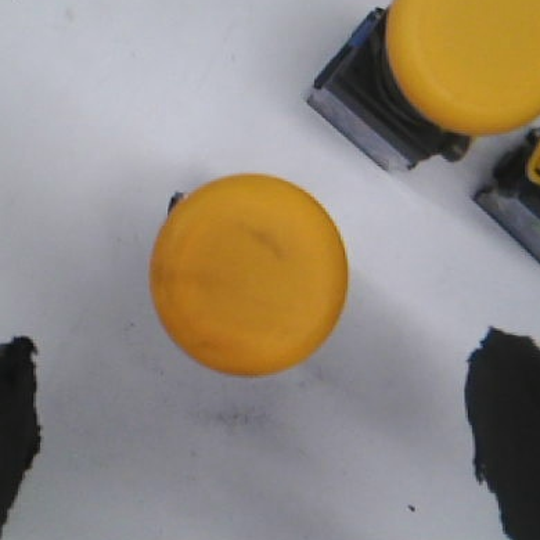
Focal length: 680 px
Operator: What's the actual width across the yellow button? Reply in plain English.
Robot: Roughly 38 mm.
